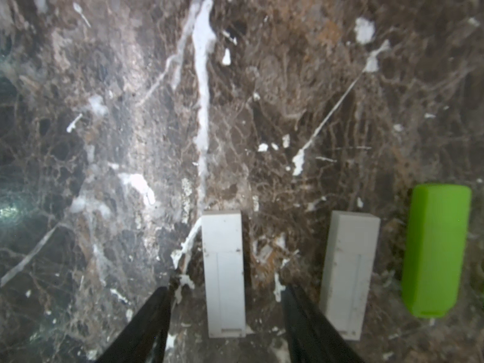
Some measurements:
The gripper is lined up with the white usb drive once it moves 3 mm to the left and 11 mm up.
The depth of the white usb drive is 94 mm.
